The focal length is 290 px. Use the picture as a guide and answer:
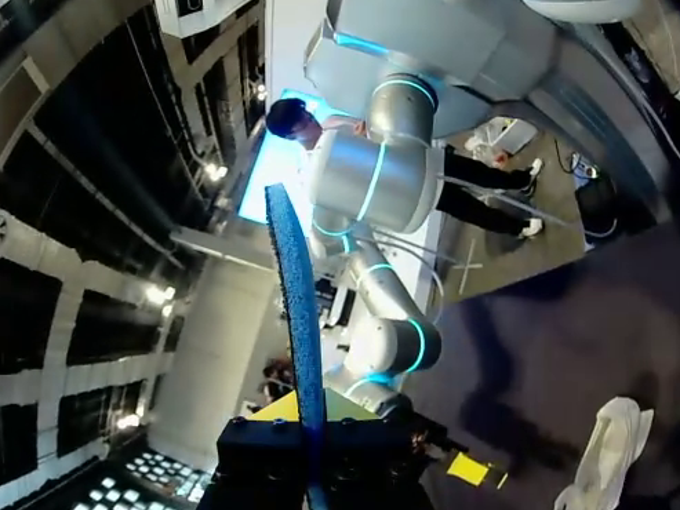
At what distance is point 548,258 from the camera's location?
1.40m

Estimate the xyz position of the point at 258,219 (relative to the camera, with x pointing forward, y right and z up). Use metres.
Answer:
(1.987, -0.567, 0.252)

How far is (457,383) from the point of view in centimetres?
73.7

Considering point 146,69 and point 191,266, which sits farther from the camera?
point 191,266

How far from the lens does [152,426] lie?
227.33 inches

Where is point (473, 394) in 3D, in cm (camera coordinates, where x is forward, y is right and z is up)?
(64.4, 35.8, -35.6)

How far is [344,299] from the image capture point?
197.37 inches

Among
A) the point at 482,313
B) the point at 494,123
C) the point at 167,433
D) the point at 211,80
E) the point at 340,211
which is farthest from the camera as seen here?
the point at 167,433

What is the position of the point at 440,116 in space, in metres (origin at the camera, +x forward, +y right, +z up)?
(0.534, 0.212, 0.289)

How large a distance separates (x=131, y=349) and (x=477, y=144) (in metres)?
7.56

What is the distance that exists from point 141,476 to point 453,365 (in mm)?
8301

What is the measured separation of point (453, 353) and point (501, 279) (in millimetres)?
1245

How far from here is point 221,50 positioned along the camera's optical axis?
4.69 metres

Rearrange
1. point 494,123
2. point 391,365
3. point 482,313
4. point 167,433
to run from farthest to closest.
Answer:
1. point 167,433
2. point 494,123
3. point 482,313
4. point 391,365

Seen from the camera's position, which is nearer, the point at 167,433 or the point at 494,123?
the point at 494,123

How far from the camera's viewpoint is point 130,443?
5158 millimetres

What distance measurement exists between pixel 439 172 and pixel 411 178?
0.06 metres

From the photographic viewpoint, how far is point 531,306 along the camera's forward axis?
57.0 centimetres

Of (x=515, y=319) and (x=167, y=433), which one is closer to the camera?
(x=515, y=319)

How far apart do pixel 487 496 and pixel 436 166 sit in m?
0.67

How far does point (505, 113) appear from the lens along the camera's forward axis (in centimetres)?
52.6

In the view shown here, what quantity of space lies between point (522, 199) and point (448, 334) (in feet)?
4.66

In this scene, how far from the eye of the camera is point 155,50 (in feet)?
10.53
